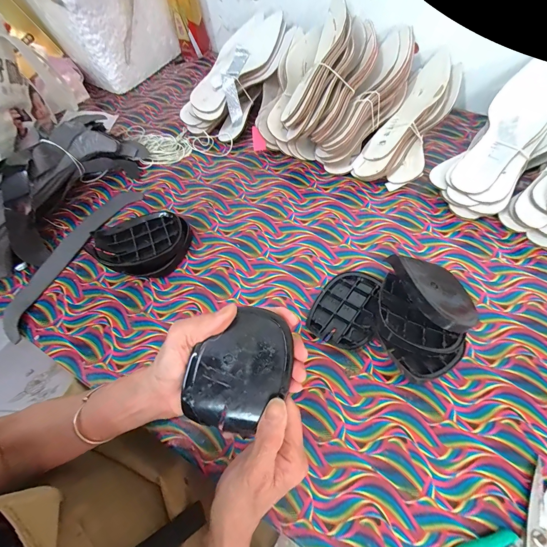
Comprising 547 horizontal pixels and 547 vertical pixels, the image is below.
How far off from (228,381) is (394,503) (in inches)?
8.66

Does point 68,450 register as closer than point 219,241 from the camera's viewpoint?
Yes

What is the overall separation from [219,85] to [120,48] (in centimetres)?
32.3

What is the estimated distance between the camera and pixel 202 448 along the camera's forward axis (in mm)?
318

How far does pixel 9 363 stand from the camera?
75.8cm

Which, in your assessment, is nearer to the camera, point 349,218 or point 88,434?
point 88,434

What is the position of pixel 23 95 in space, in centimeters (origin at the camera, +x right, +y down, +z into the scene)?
(-49.6, -35.3, 55.2)

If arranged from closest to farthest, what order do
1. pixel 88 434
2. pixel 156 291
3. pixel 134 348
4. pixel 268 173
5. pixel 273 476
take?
pixel 273 476
pixel 88 434
pixel 134 348
pixel 156 291
pixel 268 173

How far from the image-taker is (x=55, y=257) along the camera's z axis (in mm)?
447

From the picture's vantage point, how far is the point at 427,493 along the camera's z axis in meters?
0.29

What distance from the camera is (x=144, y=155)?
565mm

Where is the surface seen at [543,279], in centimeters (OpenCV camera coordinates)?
(37.9, 0.8, 39.0)

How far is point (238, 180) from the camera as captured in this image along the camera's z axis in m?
0.52

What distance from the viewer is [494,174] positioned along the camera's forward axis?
16.33 inches

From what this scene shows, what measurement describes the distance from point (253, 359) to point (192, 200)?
0.35m

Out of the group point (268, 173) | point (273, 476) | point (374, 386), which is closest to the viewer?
point (273, 476)

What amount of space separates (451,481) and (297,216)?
1.278 feet

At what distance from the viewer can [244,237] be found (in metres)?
0.45

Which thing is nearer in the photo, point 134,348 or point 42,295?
point 134,348

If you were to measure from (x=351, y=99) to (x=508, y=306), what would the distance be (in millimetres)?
397

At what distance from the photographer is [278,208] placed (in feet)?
1.57

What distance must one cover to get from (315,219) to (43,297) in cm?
44.2

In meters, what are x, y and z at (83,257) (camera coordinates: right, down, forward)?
(-0.311, -0.026, 0.455)
